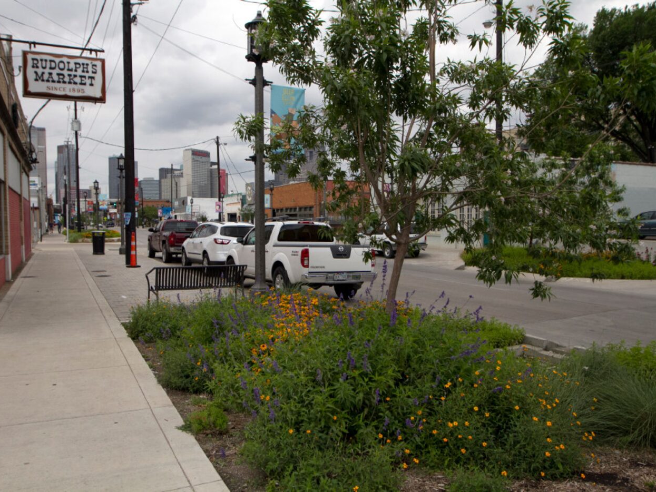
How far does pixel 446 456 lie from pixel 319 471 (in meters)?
0.97

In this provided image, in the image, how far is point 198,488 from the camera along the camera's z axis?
11.6 ft

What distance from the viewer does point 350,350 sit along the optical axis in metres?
4.38

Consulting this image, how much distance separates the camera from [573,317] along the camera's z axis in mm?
10334

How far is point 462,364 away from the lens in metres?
4.28

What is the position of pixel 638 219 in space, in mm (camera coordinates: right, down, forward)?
(2799, -240, 5064)

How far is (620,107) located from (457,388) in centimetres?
302

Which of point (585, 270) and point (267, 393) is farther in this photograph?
point (585, 270)

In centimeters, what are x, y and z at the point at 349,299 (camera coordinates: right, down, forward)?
(47, 119, 1221)

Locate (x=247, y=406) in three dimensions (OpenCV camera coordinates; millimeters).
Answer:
(-645, 1289, 4434)

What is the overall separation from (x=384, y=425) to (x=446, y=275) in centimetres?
1501

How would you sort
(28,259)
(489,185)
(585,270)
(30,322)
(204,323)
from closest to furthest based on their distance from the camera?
1. (489,185)
2. (204,323)
3. (30,322)
4. (585,270)
5. (28,259)

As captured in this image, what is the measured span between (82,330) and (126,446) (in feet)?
15.8

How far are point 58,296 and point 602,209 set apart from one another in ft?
36.4

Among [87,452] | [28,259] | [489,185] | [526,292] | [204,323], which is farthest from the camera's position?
[28,259]

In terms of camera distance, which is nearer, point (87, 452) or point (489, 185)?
point (87, 452)

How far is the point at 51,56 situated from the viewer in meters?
11.6

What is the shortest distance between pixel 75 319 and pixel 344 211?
5.70 m

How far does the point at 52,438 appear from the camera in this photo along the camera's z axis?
428 centimetres

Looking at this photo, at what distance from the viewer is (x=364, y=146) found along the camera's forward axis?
19.0 ft

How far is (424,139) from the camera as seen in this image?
18.4ft

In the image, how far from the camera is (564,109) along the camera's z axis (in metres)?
5.43
